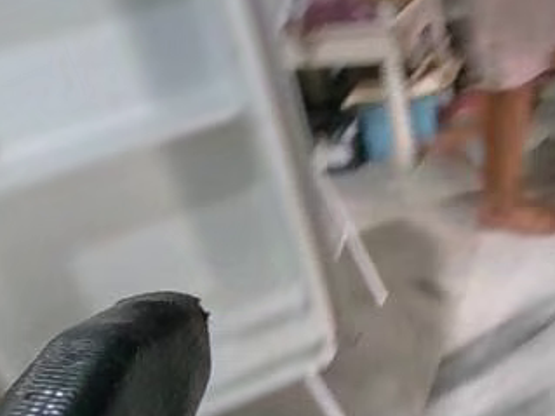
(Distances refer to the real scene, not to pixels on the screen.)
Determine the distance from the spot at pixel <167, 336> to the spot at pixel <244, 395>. Roughly 0.831 m.
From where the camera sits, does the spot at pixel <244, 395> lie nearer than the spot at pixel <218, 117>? No.
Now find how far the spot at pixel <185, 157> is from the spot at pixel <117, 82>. Roughly 0.106 m.
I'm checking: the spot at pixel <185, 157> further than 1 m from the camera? No.
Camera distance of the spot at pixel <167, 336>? Roughly 0.084 m.
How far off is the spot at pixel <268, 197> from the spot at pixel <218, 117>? Roughly 0.125 m.
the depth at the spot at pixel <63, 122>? Roughly 0.780 m.
